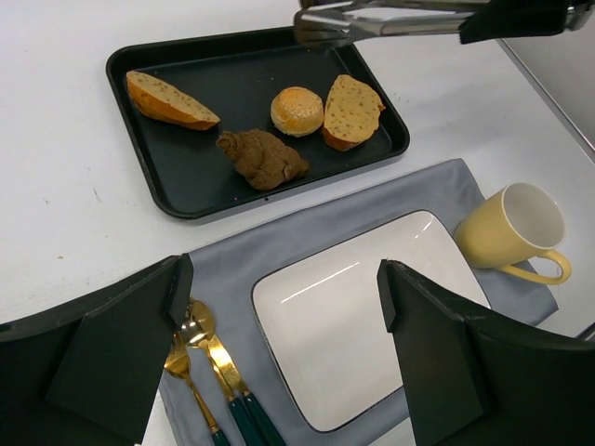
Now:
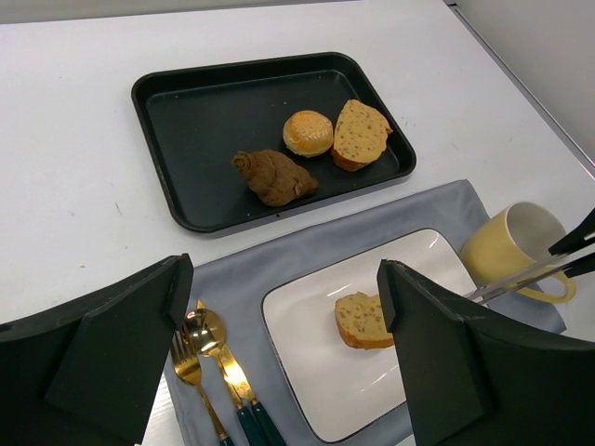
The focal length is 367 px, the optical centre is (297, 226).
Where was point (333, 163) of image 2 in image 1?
[323, 143]
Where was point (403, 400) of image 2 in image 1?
[398, 387]
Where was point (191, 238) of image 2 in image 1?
[175, 225]
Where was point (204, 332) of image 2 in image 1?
[192, 324]
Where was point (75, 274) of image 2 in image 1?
[53, 266]
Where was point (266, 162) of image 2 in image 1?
[253, 142]
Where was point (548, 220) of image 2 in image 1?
[544, 202]
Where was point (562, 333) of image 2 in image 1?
[554, 315]
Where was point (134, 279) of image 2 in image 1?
on the gripper
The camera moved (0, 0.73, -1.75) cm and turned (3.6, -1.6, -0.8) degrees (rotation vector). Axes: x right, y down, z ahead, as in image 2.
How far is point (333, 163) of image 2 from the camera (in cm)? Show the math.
Match in image 1: (323, 143)
Lens distortion: small
With the camera's turn undone = (323, 143) rotated by (-3.6, 1.6, 0.8) degrees = (334, 167)
Parallax in y = 167 - 163 = 4 px, too small to triangulate
Estimated depth ≈ 50.2 cm
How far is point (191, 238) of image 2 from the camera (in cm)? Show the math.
Match in image 1: (175, 225)
Lens distortion: small
With the camera's turn undone = (175, 225) rotated by (-3.6, 1.6, 0.8) degrees = (186, 246)
Parallax in y = 246 - 238 = 8 px, too small to triangulate
Estimated depth ≈ 40.7 cm
